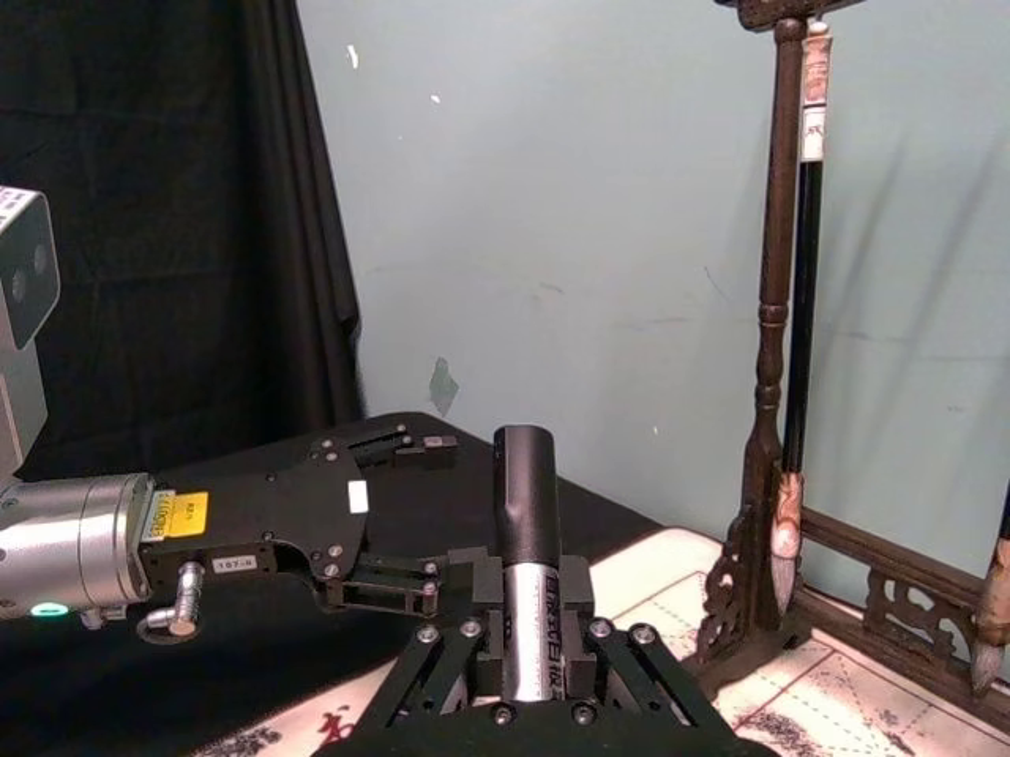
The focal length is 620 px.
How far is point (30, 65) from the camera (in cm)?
66.5
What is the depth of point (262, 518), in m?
0.28
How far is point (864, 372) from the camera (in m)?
0.36
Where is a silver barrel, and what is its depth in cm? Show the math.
Position in the image: (68, 532)
Edge pixels: (70, 480), (81, 609)
Size in the image = √((81 − 70)² + (609 − 480)²) = 129 px
Actual size ≈ 5.4 cm
Depth = focal length × actual size / size in the image = 620 × 5.4 / 129 = 26.0 cm
